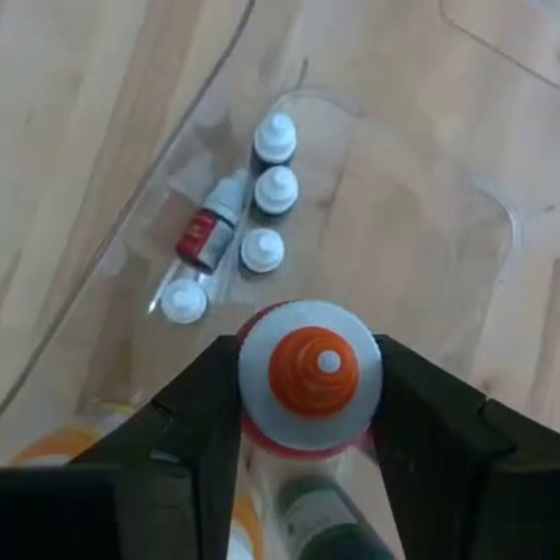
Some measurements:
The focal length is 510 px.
- If the orange cap seen at <315, 363> is pushed straight away from the tiny bottle seen at <210, 232>, which way does the orange cap seen at <315, 363> slide in the image, right or left?
[A] right
[B] left
- [A] right
- Would a depth camera at this viewpoint give the orange cap seen at <315, 363> a greater depth reading than the tiny bottle seen at <210, 232>?
[A] no
[B] yes
- [A] no
- To line the orange cap seen at <315, 363> up vertically with the white cap seen at <182, 296> in the picture, must the orange cap seen at <315, 363> slide to the right?
[A] no
[B] yes
- [A] no
